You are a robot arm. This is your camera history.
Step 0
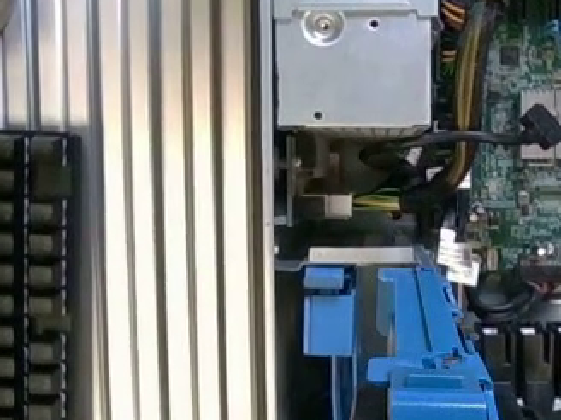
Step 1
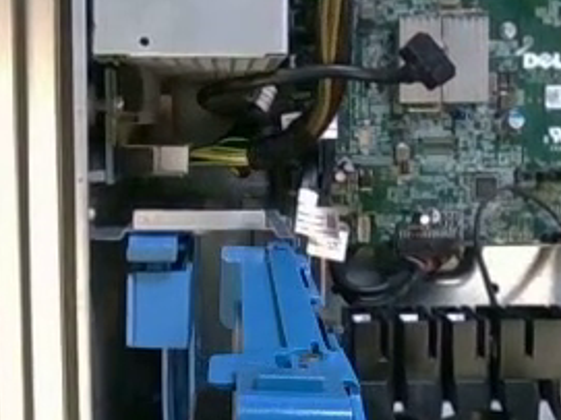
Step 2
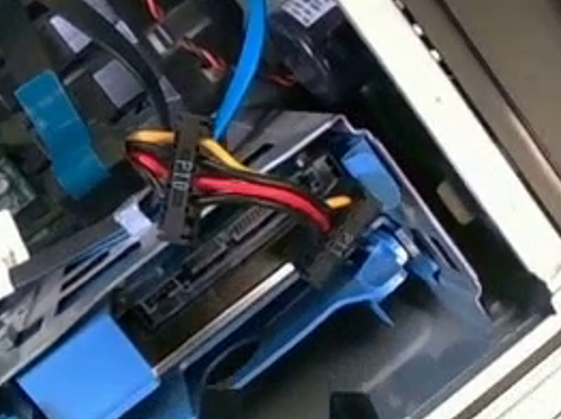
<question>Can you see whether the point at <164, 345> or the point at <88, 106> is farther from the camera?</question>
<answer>The point at <88, 106>, it's more distant.</answer>
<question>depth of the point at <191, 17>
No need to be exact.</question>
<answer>24 cm, roughly.</answer>
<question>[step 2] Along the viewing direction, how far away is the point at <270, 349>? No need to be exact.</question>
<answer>It's 24 cm away.</answer>
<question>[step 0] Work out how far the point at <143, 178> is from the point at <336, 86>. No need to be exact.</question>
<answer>roughly 22 cm</answer>
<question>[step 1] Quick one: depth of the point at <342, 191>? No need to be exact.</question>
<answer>About 42 cm.</answer>
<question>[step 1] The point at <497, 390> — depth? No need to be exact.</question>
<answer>Looks like 36 cm.</answer>
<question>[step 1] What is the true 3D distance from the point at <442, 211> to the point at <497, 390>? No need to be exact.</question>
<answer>My estimate is 10 cm.</answer>
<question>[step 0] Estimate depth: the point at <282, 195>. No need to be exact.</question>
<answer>Maybe 30 cm.</answer>
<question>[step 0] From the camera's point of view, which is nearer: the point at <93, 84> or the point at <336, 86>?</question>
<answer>Pretty sure it's the point at <336, 86>.</answer>
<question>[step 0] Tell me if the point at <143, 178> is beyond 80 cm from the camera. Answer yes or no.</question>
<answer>no</answer>
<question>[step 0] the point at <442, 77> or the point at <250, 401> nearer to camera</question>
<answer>The point at <442, 77>, I think.</answer>
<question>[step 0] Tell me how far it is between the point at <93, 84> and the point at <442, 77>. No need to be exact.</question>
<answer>Close to 23 cm.</answer>
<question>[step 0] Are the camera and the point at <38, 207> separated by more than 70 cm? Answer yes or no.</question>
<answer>no</answer>
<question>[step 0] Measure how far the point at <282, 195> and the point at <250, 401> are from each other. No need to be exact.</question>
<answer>Roughly 20 cm in a straight line.</answer>
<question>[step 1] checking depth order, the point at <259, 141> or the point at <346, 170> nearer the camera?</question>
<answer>the point at <259, 141></answer>
